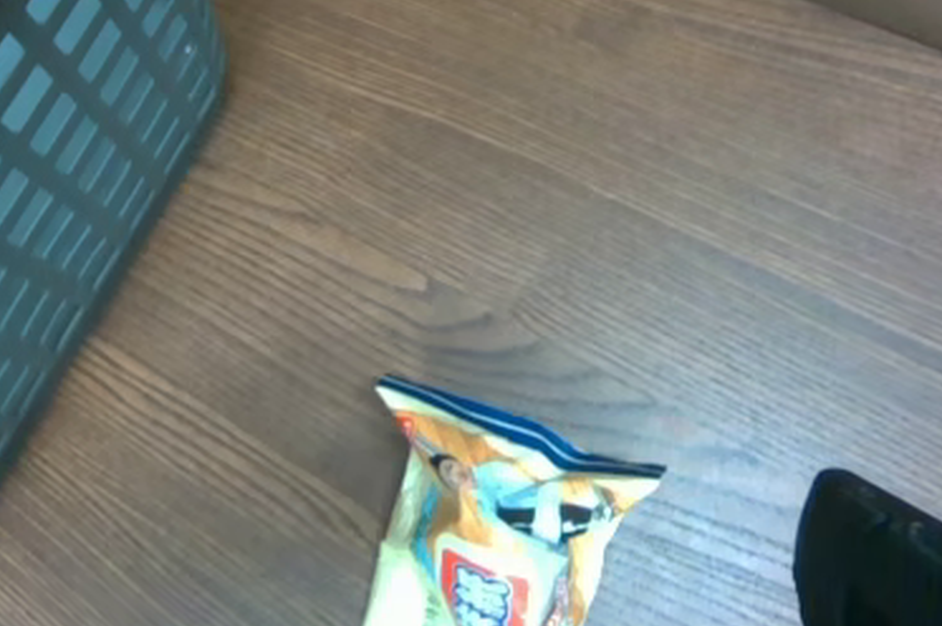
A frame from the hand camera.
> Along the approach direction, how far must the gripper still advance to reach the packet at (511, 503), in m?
0.194m
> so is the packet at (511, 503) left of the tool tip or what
no
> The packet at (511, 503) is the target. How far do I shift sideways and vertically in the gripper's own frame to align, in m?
0.069m right / 0.191m down
